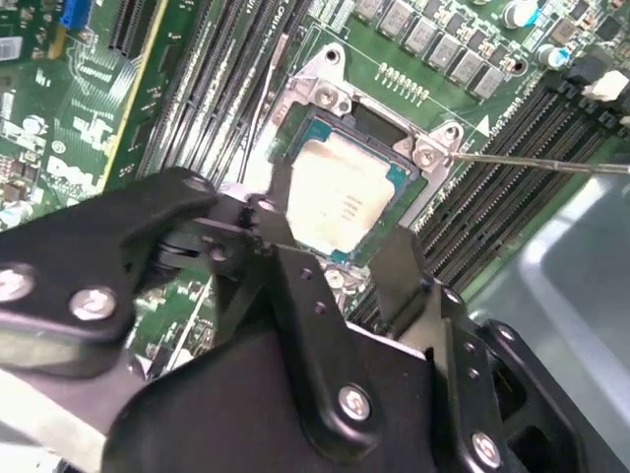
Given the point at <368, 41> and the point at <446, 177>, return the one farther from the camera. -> The point at <446, 177>
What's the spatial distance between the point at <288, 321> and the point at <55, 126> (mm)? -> 148 millimeters
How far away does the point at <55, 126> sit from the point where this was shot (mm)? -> 161 millimeters
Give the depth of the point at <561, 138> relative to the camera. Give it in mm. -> 155 millimeters
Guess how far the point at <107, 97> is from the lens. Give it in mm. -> 154 millimeters
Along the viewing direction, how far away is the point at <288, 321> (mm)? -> 73 millimeters
